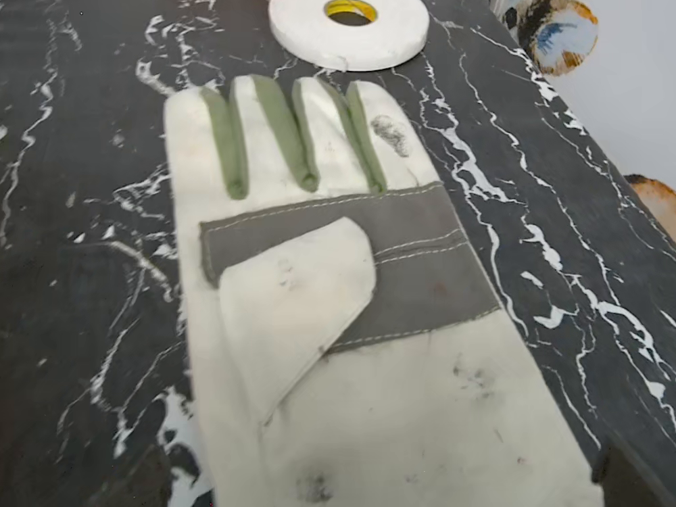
Estimate depth: the glove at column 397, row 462. (in millimeters) Reply in plain English.

Looking through the camera, the glove is about 162 millimeters away.

How far must I translate sideways so my jaws align with the glove (millimeters)? Reply in plain English.

Taken left-right from the claw, the glove is located 4 millimeters to the right.

